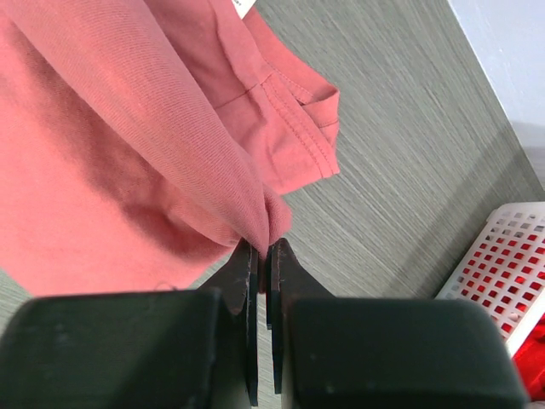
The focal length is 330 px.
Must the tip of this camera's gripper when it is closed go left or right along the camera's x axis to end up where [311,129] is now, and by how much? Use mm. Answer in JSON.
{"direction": "right", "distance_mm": 30}

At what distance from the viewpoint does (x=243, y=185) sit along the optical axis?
0.434ft

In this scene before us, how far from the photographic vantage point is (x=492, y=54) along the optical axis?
0.29 metres

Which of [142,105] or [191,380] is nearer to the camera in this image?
[191,380]

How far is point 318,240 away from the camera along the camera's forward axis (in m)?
0.29

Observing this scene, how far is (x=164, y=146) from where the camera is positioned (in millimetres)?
124

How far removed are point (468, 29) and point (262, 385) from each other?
36.7cm

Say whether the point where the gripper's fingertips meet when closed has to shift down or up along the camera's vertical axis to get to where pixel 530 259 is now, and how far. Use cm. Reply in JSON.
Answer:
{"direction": "down", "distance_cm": 3.0}

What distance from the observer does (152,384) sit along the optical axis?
0.103ft

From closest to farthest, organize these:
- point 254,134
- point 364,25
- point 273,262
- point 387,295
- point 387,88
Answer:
point 273,262 < point 254,134 < point 364,25 < point 387,88 < point 387,295

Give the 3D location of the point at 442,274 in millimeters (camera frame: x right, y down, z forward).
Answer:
(184, 77, 362)

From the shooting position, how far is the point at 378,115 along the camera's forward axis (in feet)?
0.92

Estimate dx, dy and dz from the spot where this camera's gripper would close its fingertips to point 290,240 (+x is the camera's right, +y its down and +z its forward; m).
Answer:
(0.017, 0.012, 0.128)

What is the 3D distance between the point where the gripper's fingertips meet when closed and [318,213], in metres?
0.14

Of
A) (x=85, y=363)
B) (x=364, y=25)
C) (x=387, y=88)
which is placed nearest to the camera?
(x=85, y=363)

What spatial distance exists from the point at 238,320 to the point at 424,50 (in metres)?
0.30

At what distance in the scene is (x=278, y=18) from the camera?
0.750 feet

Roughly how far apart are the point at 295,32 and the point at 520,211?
28.2 centimetres

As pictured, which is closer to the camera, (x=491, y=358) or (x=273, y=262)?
(x=491, y=358)

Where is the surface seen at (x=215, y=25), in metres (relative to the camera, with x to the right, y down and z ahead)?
(-0.035, -0.107, 0.198)

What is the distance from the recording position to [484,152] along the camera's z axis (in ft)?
1.11

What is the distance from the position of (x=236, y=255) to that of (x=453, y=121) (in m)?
0.29

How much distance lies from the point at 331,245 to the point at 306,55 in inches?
6.18

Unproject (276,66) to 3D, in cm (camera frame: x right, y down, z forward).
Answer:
(0.2, -9.4, 22.8)

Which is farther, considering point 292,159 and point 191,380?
point 292,159

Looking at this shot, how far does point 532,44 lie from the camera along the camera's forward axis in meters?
0.26

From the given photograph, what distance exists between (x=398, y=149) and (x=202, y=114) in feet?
0.72
